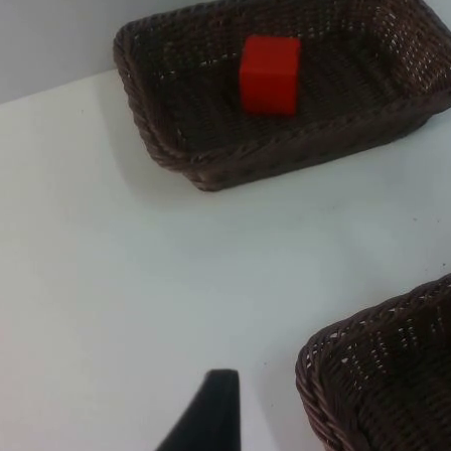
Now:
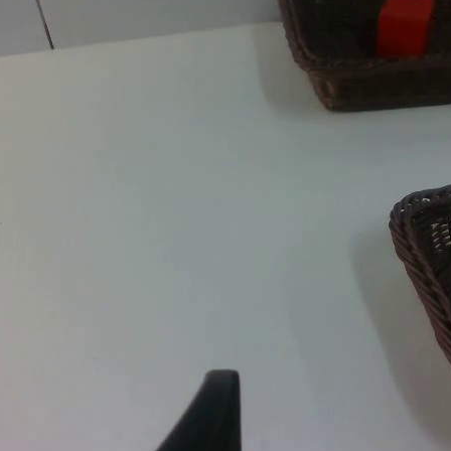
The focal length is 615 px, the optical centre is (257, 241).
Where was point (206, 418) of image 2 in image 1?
on the gripper
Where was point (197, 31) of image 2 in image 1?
[28, 96]
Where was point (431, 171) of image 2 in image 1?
[328, 257]
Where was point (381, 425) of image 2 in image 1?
out of view
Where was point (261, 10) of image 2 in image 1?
[100, 60]
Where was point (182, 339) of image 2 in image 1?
out of view
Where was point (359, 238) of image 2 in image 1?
[264, 368]
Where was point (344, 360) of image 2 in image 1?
out of view
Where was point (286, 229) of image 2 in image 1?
[179, 372]
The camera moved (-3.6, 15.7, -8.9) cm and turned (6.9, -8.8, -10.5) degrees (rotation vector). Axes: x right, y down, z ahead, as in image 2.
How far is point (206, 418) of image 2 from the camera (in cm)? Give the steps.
In image 1: it moves with the camera, so can't triangulate
Estimated depth ≈ 9.6 cm
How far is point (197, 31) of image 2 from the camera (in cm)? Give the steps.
In image 1: (28, 96)
Lens distortion: small
With the camera's turn undone = (28, 96) rotated by (-6.9, 8.8, 10.5) degrees = (155, 148)
Disparity in y = 148 - 31 = 117 px
Pixels from centre = 148 - 241 = -93 px
Depth = (focal length × move down - pixels from centre × move ahead) / disparity = (615 × 15.7 - (-93) × (-8.9)) / 117 = (9655.5 - 827.7) / 117 = 8827.8 / 117 = 75.5 cm
